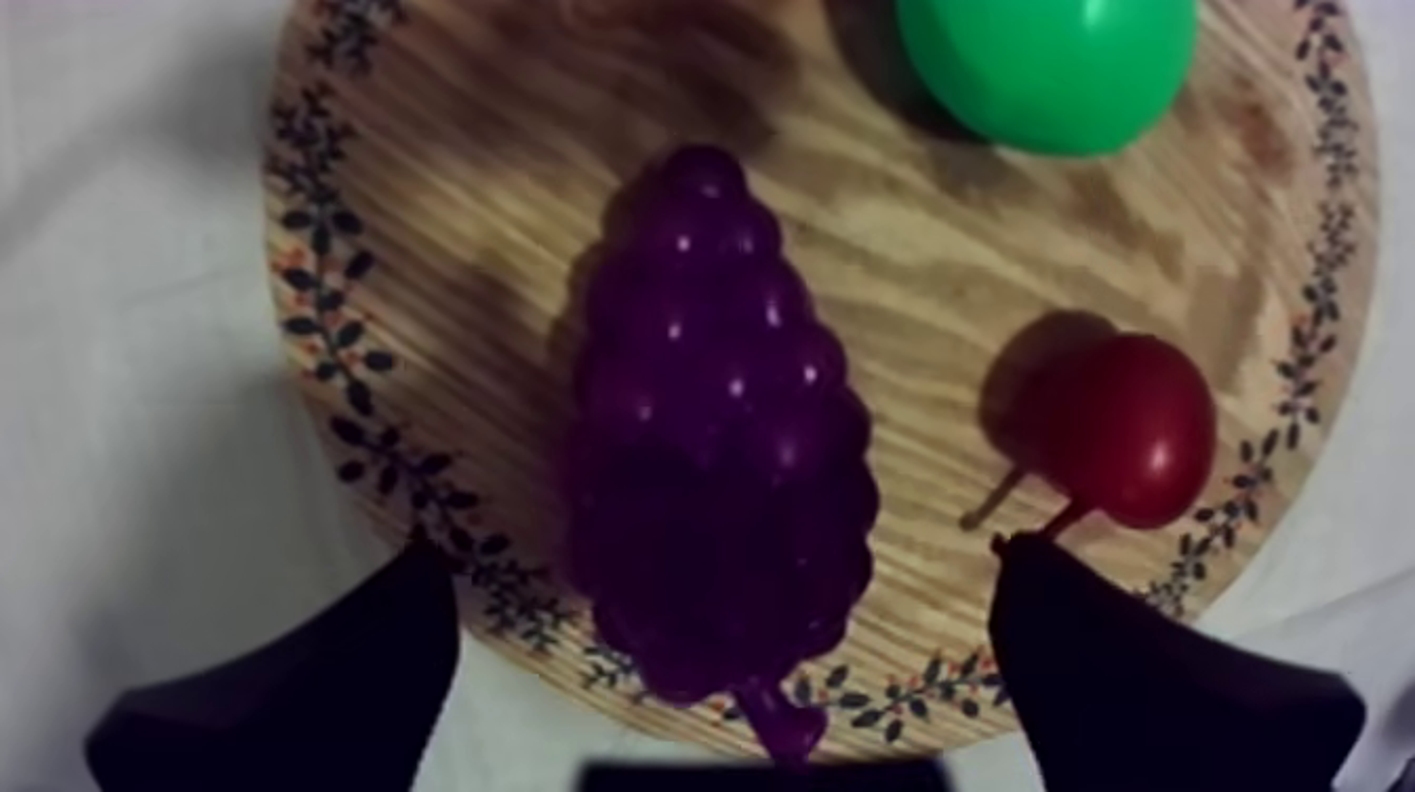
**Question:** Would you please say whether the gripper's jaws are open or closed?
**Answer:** The gripper's jaws are open, with a wide gap between them.

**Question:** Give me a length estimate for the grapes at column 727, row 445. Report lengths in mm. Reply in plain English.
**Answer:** Along its longest axis, the grapes at column 727, row 445 measures 108mm.

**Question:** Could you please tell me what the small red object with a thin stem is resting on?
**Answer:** The red object is resting on a round wooden board with a leafy border.

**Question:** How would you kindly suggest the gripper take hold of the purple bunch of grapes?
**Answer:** Gently, across its sides

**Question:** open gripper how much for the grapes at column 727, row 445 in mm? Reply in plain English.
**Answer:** The real-world width of the grapes at column 727, row 445 is close to 61mm.

